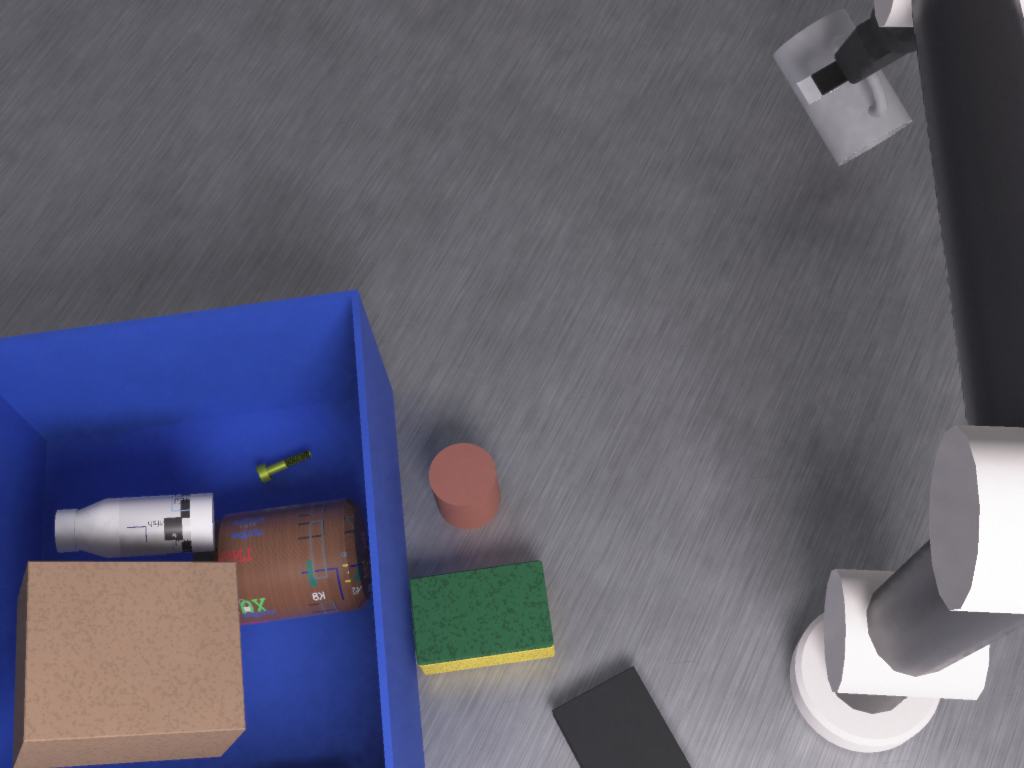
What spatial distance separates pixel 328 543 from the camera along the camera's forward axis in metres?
0.90

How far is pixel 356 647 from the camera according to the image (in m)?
0.95

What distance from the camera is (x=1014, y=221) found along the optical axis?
590mm

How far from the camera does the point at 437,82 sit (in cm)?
118.4

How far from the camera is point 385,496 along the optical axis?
0.89m

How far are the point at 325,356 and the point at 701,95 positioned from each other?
1.488 ft

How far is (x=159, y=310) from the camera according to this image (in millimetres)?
1092

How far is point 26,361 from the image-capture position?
916 millimetres

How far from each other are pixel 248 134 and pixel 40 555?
0.44 m

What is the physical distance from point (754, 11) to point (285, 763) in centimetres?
81.3

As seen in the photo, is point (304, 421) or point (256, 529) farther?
point (304, 421)

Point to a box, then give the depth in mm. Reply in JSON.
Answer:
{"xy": [126, 662], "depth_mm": 779}

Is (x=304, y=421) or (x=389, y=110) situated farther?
(x=389, y=110)

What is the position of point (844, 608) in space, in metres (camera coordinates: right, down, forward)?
(0.205, 0.139, 0.759)

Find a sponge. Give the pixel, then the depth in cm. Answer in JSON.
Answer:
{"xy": [481, 617], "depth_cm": 91.4}

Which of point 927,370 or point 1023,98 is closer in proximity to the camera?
point 1023,98

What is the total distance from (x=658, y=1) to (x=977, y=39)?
577mm

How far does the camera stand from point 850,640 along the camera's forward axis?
75.2 centimetres

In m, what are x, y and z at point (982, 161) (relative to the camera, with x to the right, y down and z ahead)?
(0.238, -0.113, 0.622)
